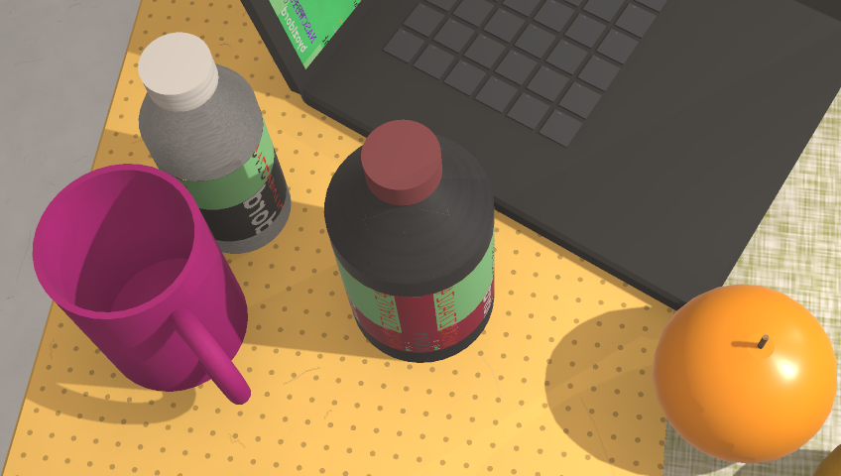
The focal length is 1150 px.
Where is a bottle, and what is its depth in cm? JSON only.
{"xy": [212, 142], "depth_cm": 48.5}
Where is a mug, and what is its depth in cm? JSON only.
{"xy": [130, 262], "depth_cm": 55.6}
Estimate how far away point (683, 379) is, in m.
0.47
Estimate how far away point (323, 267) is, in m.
0.57
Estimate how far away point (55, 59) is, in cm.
137.9
